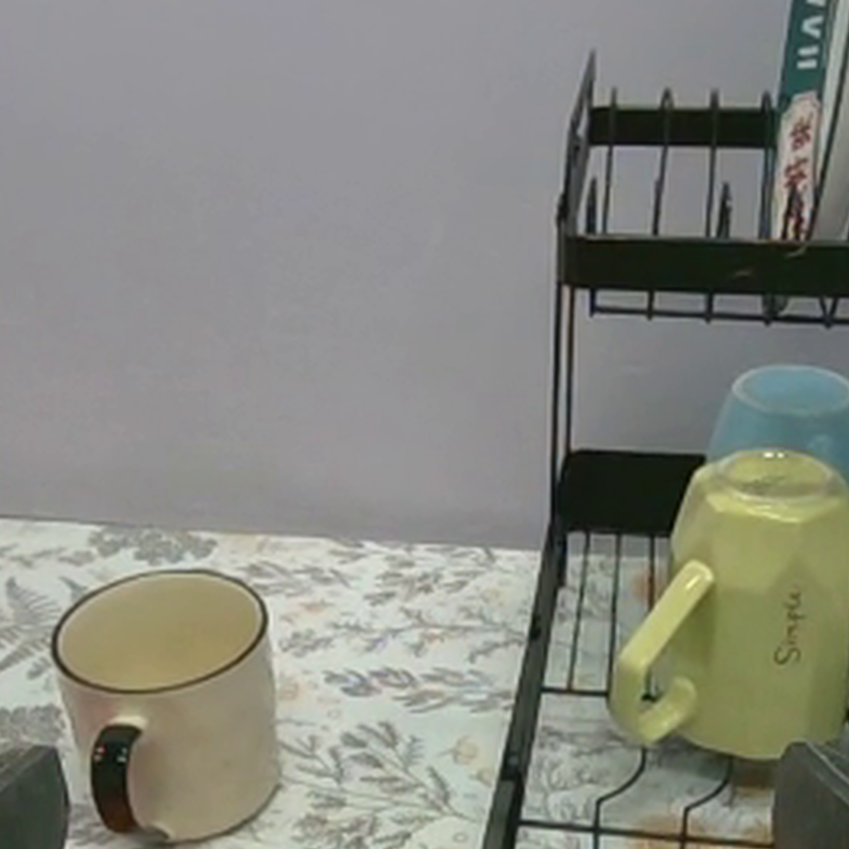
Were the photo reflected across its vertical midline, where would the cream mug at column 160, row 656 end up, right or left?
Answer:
right
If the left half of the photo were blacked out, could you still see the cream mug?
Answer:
no
